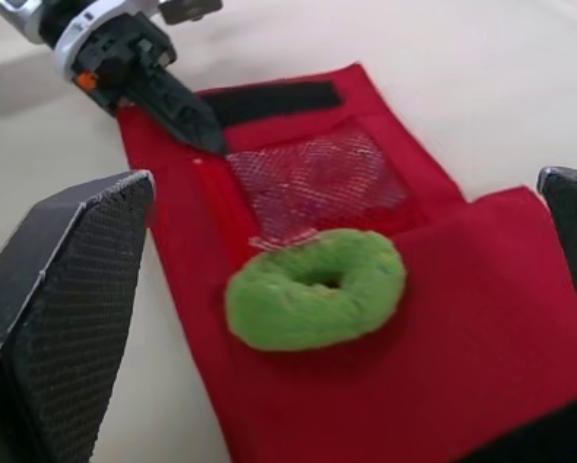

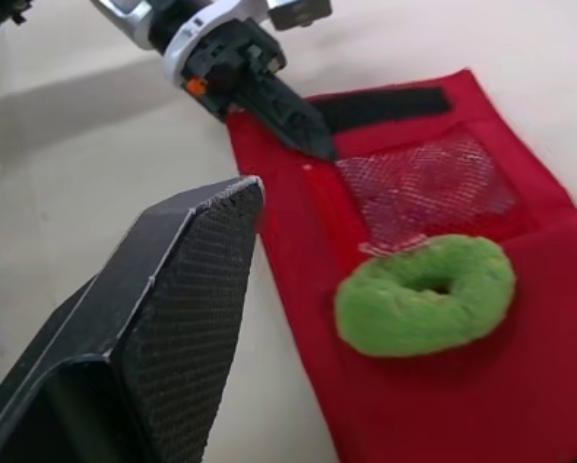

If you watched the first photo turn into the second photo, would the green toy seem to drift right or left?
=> right
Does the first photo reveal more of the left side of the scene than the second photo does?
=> no
